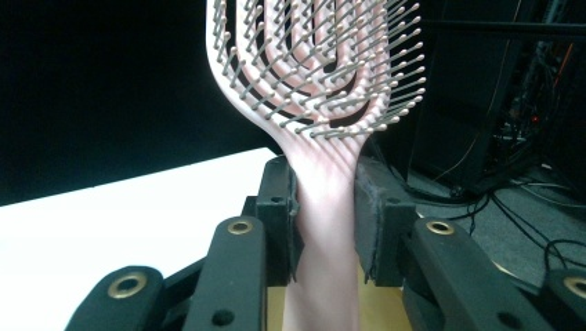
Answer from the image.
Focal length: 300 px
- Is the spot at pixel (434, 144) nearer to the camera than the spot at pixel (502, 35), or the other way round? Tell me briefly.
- Closer: the spot at pixel (502, 35)
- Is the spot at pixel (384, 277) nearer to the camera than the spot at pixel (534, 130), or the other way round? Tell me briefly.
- Closer: the spot at pixel (384, 277)
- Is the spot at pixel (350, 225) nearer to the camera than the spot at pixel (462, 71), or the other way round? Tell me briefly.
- Closer: the spot at pixel (350, 225)
